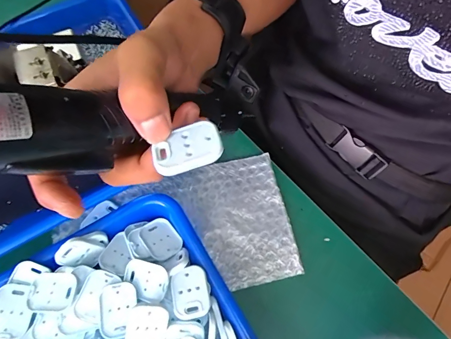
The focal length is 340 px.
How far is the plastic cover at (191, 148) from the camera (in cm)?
19.2
